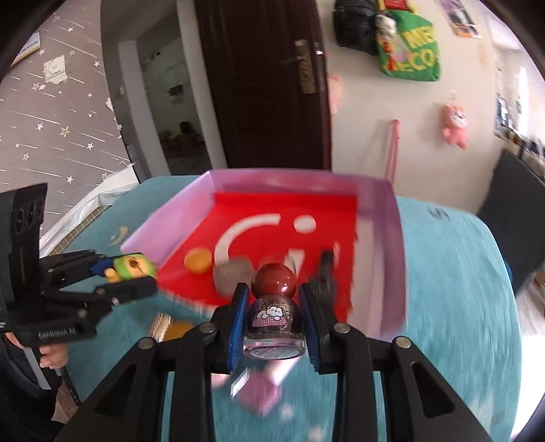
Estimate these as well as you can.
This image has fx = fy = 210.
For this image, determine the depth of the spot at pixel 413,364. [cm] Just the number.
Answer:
5.4
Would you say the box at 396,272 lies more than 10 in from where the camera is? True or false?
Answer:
false
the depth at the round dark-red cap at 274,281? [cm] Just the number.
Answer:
11.3
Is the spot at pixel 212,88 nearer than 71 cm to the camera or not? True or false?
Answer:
false
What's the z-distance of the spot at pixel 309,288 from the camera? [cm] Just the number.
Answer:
11.1
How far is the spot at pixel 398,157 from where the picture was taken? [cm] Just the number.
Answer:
99.5
